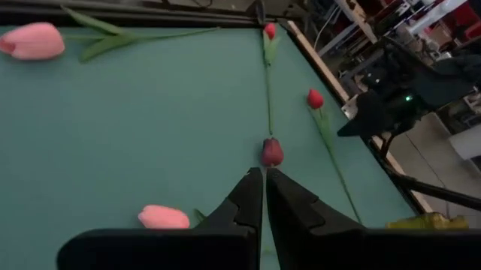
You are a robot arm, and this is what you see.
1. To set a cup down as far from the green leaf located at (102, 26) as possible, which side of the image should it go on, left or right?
right
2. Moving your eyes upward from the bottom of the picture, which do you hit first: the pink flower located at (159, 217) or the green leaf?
the pink flower
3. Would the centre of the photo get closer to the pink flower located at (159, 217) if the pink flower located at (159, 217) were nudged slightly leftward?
no
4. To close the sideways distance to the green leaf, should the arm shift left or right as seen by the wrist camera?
left
